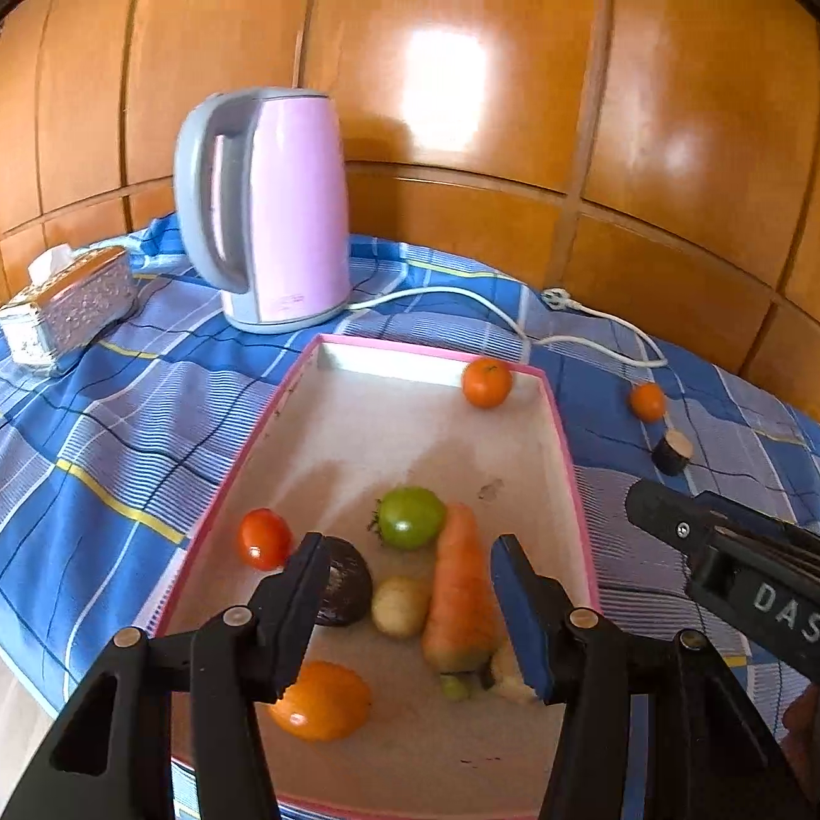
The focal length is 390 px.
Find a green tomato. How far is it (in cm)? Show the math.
Position in the image: (410, 513)
Edges: (377, 509), (442, 525)
Span in pixels = √((442 - 377)² + (525 - 509)²) = 67 px
Real span ≈ 3.3 cm
Distance from the camera = focal length · real span / span in pixels = 390 · 3.3 / 67 = 19.2 cm
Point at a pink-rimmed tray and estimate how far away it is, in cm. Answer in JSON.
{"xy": [364, 417], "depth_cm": 27.0}
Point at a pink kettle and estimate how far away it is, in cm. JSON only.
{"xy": [259, 166], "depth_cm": 24.2}
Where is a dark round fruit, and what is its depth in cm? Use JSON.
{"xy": [347, 596], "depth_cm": 15.4}
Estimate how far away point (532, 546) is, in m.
0.206
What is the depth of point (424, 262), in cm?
47.3
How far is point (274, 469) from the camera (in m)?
0.222
